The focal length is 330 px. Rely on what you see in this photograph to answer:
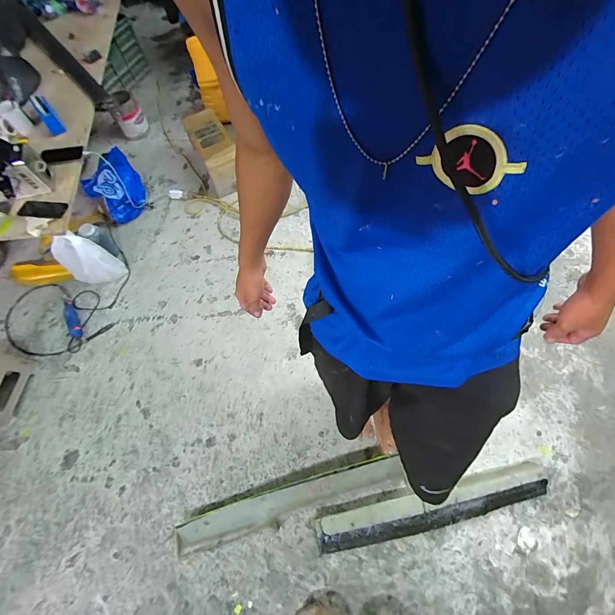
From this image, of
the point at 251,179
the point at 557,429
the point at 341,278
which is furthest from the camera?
the point at 557,429

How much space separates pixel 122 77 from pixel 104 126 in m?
0.36

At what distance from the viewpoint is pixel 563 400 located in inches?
47.23

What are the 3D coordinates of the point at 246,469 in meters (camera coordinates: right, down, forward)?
(-0.215, 0.573, 1.150)

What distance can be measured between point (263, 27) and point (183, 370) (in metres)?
1.27

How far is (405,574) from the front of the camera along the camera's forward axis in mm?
1011

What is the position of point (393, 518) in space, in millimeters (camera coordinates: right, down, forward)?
(271, 664, 1024)

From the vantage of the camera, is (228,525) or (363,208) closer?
(363,208)

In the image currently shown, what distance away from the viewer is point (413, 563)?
1.02 m

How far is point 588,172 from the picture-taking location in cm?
20.2

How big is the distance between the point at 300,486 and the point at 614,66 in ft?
3.71

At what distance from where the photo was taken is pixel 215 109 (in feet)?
5.40

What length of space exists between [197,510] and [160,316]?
0.76 meters

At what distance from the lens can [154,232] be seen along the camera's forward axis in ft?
5.12

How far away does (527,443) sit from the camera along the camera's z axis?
1154 mm

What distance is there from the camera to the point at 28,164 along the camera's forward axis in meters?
1.12

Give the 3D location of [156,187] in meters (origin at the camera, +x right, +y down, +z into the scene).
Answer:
(-0.768, -0.612, 1.658)

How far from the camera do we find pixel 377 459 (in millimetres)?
1059

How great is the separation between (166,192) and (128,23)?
111.8 cm

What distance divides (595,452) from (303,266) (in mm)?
1276

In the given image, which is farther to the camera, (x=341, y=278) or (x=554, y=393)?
(x=554, y=393)

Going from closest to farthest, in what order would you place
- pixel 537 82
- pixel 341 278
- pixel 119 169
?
pixel 537 82 → pixel 341 278 → pixel 119 169

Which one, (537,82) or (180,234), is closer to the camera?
(537,82)
